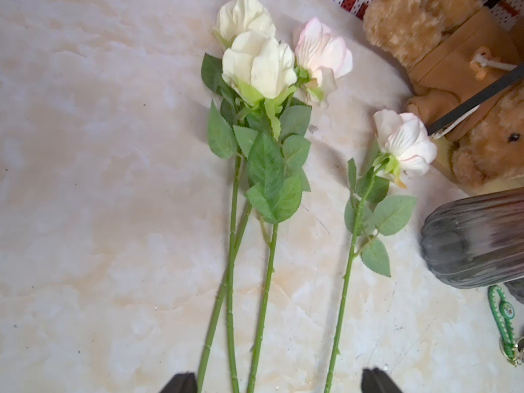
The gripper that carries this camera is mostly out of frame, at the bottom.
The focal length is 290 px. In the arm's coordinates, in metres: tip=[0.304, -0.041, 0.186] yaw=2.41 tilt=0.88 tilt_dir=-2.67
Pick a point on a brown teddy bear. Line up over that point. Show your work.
Brown teddy bear: pixel (428, 22)
Going straight down, the gripper lands at: (196, 352)
Offset right in the picture ~ 0.241 m
Offset up in the picture ~ 0.357 m
Picture right, in the arm's axes = (cos(yaw), sin(yaw)) = (cos(2.41), sin(2.41)) = (-0.744, 0.668)
Picture up, in the arm's axes = (-sin(yaw), cos(yaw)) = (-0.668, -0.744)
Move = offset right * picture right + offset up * picture up = 0.241 * (-0.744, 0.668) + 0.357 * (-0.668, -0.744) = (-0.418, -0.105) m
New position = tip + move = (0.304, -0.041) + (-0.418, -0.105) = (-0.114, -0.146) m
Distance to move = sqrt((-0.418)**2 + (-0.105)**2) = 0.431 m
Lined up already (within 0.02 m)? 0.431 >= 0.02, so no
